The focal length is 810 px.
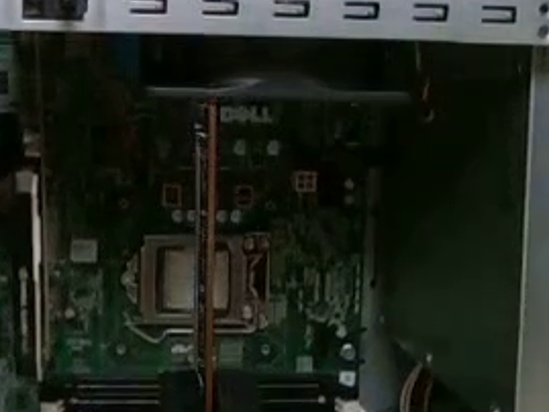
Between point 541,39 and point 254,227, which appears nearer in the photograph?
point 541,39

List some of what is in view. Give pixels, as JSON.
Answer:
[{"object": "ram", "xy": [211, 227]}]

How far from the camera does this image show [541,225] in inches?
11.58

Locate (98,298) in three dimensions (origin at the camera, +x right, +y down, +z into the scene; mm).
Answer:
(-90, 48, 408)

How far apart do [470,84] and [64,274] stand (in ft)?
0.699

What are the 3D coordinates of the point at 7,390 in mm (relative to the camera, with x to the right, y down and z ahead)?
(-137, 95, 404)

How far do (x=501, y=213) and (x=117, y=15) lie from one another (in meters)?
0.158

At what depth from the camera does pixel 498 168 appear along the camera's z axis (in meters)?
0.310

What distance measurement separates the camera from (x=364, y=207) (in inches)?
17.02

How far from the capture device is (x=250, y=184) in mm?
415

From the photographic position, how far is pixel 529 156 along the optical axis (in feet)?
0.951

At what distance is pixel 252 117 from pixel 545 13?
174 mm

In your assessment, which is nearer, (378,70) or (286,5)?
(286,5)

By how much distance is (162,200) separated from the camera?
0.405 metres

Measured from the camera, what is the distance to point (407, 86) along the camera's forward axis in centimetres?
27.9

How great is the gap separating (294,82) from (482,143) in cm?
9.0

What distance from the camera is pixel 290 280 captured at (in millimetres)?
428

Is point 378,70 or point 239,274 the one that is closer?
point 378,70
